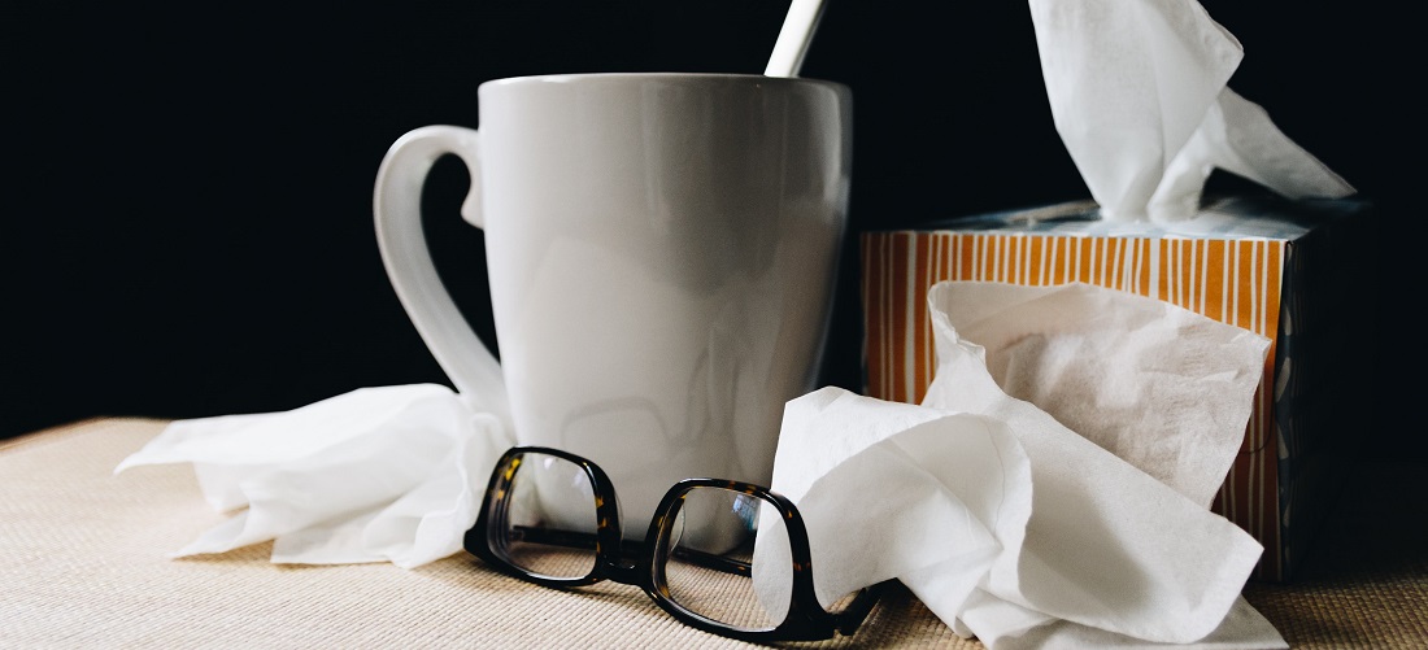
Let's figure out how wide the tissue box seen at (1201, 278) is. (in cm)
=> 9.3 cm
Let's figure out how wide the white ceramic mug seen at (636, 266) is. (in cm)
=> 11.6 cm
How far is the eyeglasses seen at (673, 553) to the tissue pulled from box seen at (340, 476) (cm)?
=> 10.8 cm
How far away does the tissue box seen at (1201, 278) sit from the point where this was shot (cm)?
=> 34.6 cm
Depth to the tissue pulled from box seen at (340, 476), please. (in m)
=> 0.410 m
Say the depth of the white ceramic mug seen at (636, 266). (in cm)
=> 36.5 cm
